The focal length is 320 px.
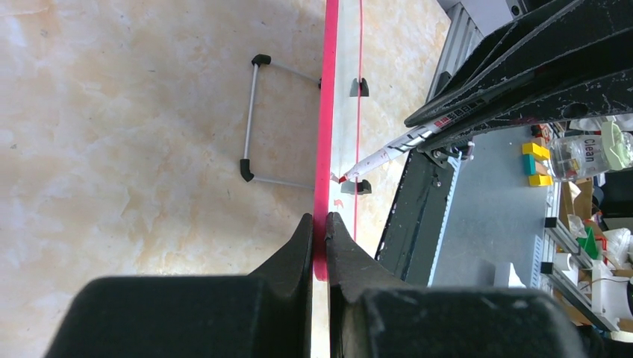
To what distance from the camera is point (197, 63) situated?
349 millimetres

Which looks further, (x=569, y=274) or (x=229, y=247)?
(x=569, y=274)

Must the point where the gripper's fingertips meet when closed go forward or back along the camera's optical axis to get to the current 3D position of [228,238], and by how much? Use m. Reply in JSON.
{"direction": "forward", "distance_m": 0.194}

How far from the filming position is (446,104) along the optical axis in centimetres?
17.4

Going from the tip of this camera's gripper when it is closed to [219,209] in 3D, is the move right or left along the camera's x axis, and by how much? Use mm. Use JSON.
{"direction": "left", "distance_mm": 109}

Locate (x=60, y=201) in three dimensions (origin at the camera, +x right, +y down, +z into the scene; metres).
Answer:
(-0.216, 0.019, 0.264)

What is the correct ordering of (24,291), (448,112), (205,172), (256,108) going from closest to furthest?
(448,112), (24,291), (205,172), (256,108)

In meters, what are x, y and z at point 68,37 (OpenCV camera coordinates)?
(-0.225, -0.125, 0.283)

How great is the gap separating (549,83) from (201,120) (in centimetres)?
30.5

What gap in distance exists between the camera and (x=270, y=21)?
1.356 ft

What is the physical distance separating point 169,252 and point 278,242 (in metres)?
0.120

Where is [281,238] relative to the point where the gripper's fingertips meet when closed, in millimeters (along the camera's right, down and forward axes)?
(-48, 50, 231)

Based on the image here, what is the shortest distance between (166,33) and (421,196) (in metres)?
0.431

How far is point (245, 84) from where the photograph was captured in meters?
0.380

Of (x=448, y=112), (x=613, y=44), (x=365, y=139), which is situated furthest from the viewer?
(x=365, y=139)

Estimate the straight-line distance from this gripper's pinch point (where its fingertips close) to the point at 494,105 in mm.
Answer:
108

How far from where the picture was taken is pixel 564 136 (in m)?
0.962

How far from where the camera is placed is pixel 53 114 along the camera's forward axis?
0.269 meters

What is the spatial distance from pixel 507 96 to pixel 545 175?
814 mm

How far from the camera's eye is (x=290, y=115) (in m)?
0.411

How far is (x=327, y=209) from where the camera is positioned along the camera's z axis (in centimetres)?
14.2

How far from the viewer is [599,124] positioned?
2.570 ft

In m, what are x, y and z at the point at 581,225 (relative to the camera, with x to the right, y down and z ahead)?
(1.230, 0.220, 1.508)

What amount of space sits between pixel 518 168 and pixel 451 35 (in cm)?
36.0

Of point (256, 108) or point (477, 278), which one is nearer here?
point (256, 108)

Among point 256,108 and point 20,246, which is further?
point 256,108

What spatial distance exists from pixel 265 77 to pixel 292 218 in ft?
0.583
